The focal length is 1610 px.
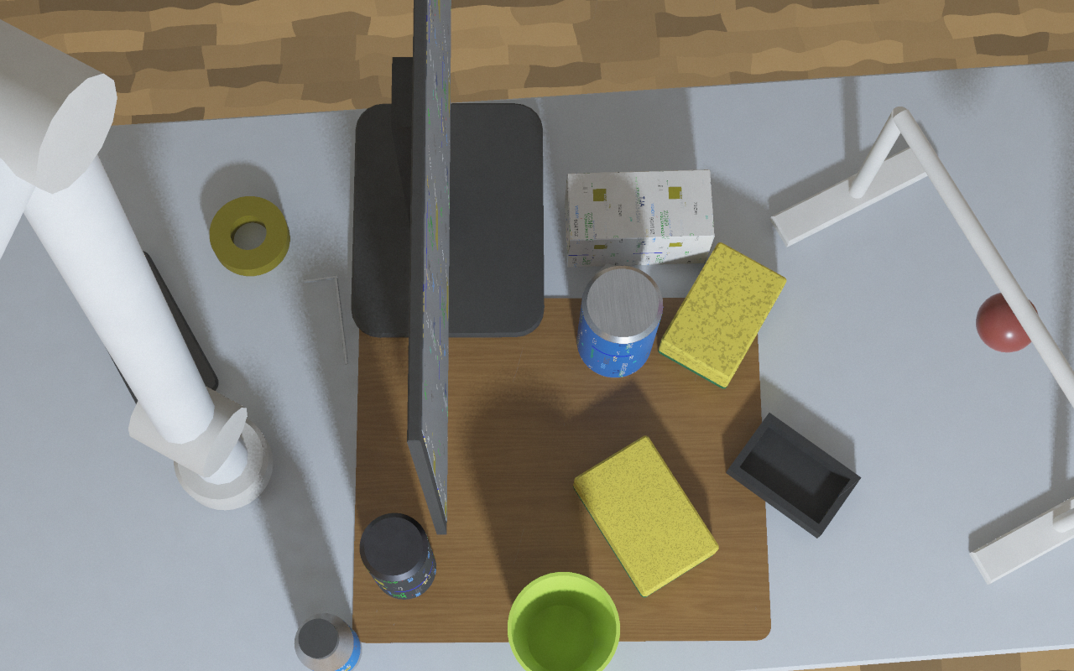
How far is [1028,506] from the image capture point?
4.555 ft

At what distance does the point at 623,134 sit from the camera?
147.6cm

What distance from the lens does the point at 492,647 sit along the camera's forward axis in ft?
4.432

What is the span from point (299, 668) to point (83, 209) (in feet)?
2.082

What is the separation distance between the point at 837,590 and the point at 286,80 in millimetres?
1372

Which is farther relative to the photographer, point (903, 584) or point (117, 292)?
point (903, 584)

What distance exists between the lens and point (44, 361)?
1.412 meters

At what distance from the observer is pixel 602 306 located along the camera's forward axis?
1303mm

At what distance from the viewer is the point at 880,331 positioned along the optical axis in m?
1.428

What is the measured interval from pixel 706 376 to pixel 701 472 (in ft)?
0.275

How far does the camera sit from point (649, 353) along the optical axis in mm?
1393

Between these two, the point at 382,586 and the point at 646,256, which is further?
the point at 646,256

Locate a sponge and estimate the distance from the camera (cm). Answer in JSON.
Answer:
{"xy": [644, 516], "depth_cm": 134.8}

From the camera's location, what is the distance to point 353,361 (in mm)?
1415

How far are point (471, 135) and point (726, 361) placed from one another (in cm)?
31.2

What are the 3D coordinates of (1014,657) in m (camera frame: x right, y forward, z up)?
(0.655, 2.211, -0.441)

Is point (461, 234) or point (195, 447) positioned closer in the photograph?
point (195, 447)

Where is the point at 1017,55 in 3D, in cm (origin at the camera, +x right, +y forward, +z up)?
(73.0, 245.3, 42.5)
